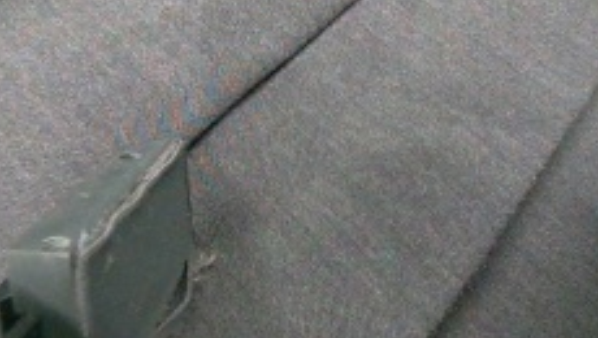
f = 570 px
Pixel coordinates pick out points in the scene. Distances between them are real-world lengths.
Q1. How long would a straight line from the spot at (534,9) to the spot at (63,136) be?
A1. about 10.1 cm

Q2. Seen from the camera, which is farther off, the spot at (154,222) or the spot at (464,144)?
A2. the spot at (464,144)

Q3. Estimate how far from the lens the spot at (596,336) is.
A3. about 8.8 cm

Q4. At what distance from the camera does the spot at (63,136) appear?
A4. about 11.4 cm

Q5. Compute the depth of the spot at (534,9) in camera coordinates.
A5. about 11.7 cm

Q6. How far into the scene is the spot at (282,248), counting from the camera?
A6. about 10.0 cm

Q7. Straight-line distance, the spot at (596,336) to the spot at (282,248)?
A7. about 5.3 cm

